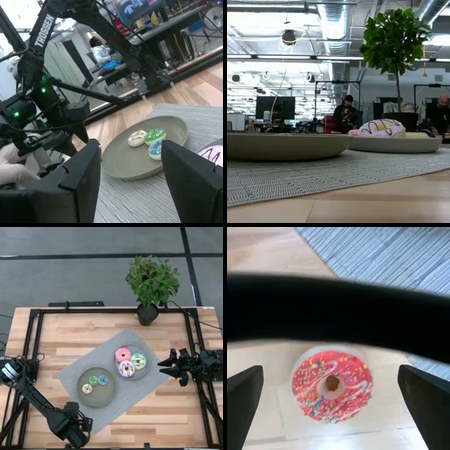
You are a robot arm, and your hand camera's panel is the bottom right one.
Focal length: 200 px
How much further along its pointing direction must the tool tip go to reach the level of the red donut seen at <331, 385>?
1.1 centimeters
